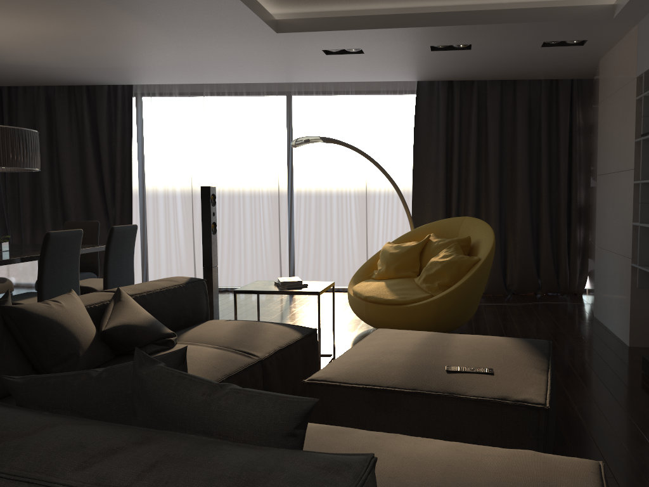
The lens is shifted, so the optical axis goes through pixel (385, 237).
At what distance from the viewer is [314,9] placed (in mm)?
4474

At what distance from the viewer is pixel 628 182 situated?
4.46 metres

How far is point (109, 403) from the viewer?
1.40m

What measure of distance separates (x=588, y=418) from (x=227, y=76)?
4.96 meters

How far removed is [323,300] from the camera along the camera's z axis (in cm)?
642

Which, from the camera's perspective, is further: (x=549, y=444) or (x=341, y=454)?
(x=549, y=444)

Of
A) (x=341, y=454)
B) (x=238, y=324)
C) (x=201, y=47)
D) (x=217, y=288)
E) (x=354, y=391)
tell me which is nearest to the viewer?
(x=341, y=454)

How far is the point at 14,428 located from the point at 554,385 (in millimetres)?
2222

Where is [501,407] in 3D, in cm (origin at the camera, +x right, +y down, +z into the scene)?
(46, 67, 221)

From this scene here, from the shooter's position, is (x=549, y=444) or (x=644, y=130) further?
(x=644, y=130)

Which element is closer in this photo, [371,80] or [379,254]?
[379,254]

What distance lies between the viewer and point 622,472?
241cm

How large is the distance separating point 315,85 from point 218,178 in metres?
1.68

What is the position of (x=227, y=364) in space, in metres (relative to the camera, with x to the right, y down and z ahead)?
(-0.74, 0.59, 2.63)

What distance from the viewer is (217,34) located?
450cm

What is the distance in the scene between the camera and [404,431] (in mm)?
2307

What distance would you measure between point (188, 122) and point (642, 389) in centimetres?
584

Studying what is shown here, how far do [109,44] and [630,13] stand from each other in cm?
419

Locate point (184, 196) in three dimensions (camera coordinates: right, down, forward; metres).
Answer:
(-2.52, -0.52, 6.99)

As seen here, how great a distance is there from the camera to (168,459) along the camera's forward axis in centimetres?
106

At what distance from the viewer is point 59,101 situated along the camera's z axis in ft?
22.2

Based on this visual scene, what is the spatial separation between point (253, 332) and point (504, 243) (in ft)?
13.8

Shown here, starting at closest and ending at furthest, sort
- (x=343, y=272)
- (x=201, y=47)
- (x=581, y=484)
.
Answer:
(x=581, y=484) < (x=201, y=47) < (x=343, y=272)
